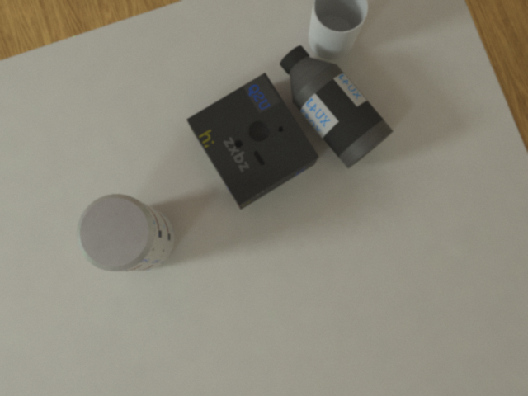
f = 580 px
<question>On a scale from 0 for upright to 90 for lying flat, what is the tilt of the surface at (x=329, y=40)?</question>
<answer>1 degree</answer>
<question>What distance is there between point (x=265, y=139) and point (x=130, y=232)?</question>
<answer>17 cm</answer>
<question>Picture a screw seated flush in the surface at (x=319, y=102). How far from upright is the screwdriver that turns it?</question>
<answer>32 degrees</answer>
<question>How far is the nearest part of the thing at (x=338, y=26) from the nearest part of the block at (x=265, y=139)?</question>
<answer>7 cm</answer>
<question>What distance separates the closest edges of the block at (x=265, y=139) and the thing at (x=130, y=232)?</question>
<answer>7 cm</answer>
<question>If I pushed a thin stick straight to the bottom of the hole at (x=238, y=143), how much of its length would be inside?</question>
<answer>1 cm</answer>
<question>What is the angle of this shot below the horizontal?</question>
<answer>83 degrees</answer>
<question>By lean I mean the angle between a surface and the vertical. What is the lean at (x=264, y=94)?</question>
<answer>90 degrees</answer>
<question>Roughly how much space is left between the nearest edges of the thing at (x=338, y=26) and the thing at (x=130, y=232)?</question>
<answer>24 cm</answer>
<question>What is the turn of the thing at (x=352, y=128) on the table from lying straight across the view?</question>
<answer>51 degrees</answer>
